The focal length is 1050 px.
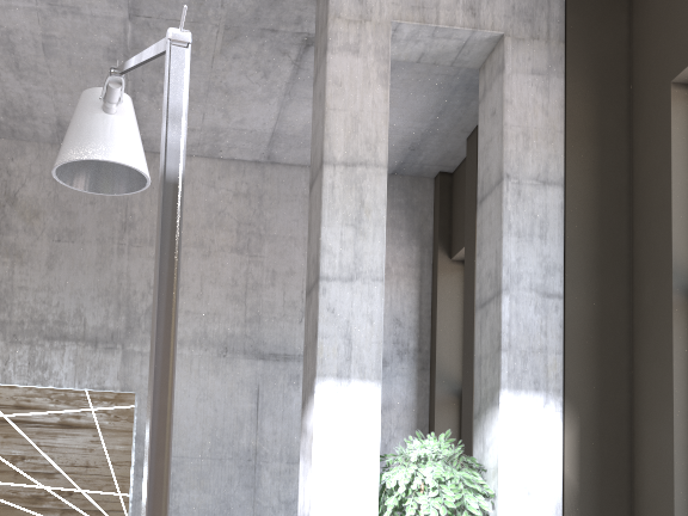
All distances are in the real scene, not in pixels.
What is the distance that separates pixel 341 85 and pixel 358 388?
190cm

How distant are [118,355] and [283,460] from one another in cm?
178

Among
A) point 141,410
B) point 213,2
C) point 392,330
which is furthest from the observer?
point 392,330

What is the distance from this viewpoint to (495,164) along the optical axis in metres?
7.00

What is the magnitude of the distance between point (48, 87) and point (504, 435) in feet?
15.9

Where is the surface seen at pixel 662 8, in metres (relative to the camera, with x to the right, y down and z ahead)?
(1.93, -1.48, 6.89)

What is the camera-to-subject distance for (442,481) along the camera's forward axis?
20.0 ft

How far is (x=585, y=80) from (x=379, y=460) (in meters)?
2.83

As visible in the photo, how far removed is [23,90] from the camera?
8834mm

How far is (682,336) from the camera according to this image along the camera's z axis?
20.4 feet

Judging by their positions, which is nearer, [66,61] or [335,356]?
[335,356]

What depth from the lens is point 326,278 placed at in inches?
253

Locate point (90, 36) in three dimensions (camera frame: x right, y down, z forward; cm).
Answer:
(-187, -160, 799)

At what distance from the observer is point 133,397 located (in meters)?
9.30

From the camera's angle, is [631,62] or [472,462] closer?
[472,462]

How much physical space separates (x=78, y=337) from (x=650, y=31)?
5.34 m

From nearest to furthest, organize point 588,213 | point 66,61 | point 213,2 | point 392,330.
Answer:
point 588,213 → point 213,2 → point 66,61 → point 392,330

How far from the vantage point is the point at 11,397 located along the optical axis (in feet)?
29.8

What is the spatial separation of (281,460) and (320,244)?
11.6 ft

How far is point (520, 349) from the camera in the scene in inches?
257

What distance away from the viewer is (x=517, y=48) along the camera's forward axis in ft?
23.3

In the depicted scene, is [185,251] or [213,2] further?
[185,251]

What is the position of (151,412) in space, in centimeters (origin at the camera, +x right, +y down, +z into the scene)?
(-49, 39, 262)
